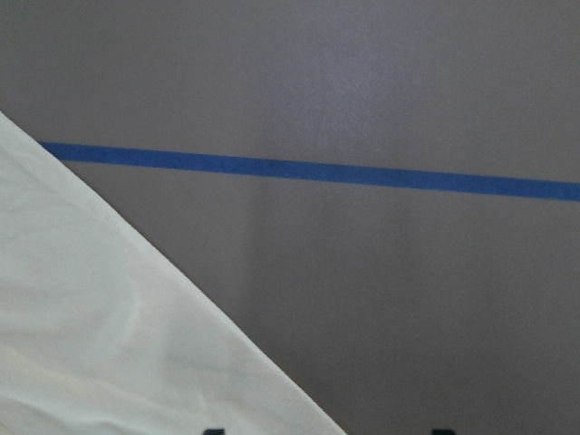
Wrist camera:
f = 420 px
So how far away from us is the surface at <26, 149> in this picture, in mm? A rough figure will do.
225 millimetres.
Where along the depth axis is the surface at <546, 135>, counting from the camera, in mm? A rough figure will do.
215 millimetres.
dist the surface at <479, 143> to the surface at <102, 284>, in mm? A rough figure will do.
200 millimetres.
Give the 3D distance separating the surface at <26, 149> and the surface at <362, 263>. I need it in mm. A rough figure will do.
187 millimetres.
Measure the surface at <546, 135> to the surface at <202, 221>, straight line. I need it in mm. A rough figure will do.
182 millimetres.
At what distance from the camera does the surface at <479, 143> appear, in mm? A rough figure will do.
216 millimetres.
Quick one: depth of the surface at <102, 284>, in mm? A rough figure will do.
200 millimetres.
